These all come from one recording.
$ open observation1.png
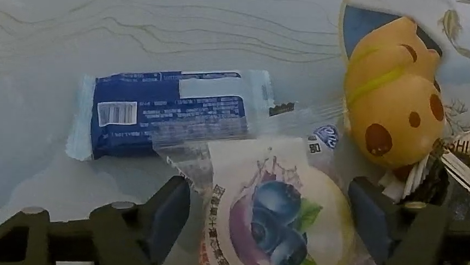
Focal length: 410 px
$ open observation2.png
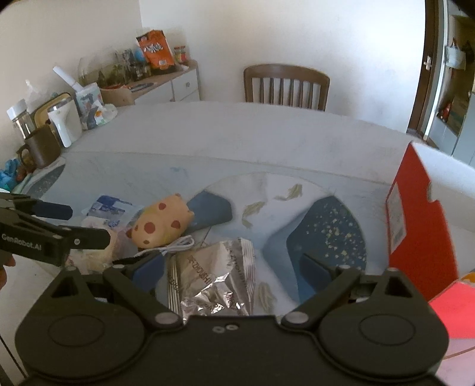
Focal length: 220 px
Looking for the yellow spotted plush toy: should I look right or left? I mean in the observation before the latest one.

Right

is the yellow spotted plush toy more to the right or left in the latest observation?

Left

